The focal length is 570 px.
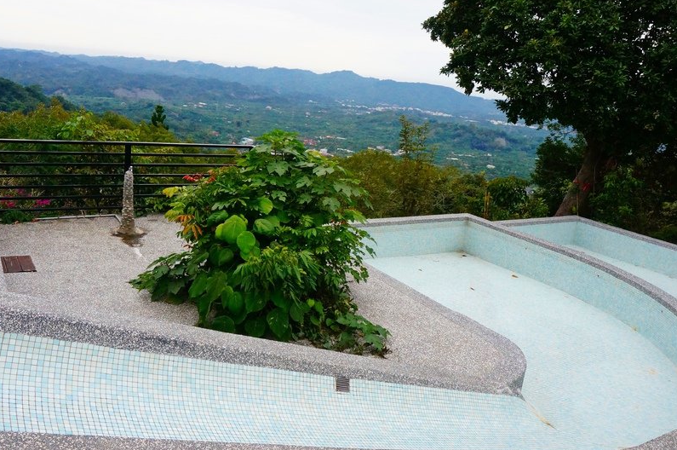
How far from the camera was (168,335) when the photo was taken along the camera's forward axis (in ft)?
6.99

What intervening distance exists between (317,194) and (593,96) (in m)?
5.03

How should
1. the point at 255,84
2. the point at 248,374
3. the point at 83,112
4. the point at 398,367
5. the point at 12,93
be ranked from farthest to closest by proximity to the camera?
the point at 255,84, the point at 12,93, the point at 83,112, the point at 398,367, the point at 248,374

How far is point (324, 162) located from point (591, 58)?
5.07 meters

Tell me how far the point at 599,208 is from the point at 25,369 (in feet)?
27.2

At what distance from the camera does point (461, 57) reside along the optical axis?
27.5 feet

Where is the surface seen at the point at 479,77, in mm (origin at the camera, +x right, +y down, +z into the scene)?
(1991, -2107, 8153)

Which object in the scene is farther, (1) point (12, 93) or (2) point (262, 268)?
(1) point (12, 93)

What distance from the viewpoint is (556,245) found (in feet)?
18.4

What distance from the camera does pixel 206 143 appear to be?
5.82 meters

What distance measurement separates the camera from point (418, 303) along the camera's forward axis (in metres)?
3.98

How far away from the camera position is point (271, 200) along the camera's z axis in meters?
3.42

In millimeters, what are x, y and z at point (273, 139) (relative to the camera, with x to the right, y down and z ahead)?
(-428, -564, 3695)

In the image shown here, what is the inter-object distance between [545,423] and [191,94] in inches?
1886

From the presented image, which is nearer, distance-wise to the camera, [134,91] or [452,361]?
[452,361]

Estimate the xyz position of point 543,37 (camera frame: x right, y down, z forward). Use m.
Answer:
(2.56, -2.36, 7.22)

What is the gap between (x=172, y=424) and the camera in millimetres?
1880

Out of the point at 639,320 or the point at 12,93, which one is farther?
the point at 12,93

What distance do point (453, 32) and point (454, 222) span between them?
3747 mm

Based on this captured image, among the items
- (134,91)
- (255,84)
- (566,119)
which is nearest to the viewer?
(566,119)

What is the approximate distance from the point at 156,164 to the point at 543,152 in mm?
7825

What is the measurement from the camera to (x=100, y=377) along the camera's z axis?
6.26 ft

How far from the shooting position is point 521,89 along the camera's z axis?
7.56 metres
